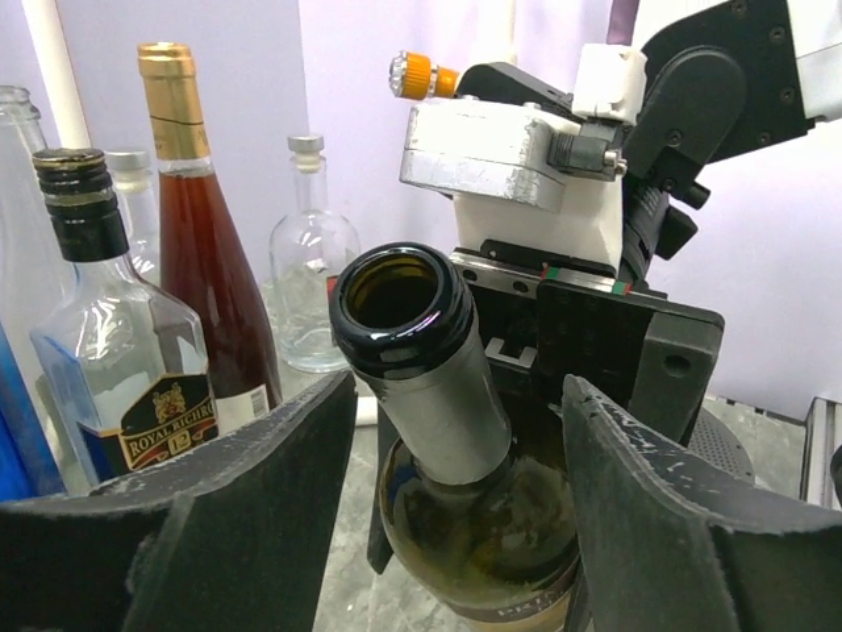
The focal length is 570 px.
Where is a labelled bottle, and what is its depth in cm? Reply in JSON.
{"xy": [205, 269], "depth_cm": 36.0}
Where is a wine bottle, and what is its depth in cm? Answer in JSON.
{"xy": [476, 510], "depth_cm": 17.4}
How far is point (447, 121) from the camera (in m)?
0.157
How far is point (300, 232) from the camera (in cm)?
56.4
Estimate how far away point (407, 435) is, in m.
0.141
